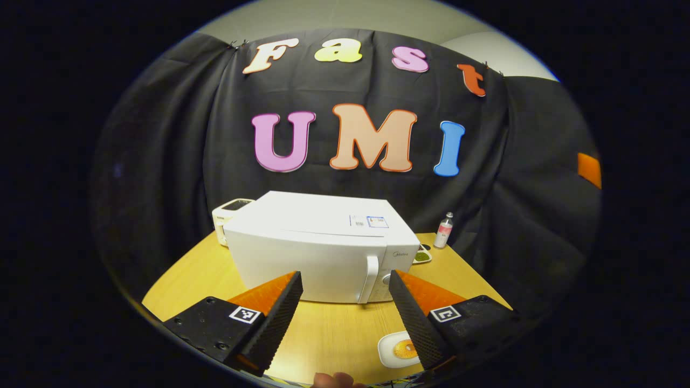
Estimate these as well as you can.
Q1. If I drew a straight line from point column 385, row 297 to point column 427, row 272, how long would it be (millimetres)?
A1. Roughly 240 millimetres.

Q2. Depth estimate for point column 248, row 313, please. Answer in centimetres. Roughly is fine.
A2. Estimated at 6 centimetres.

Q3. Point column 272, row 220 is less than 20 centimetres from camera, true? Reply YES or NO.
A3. NO

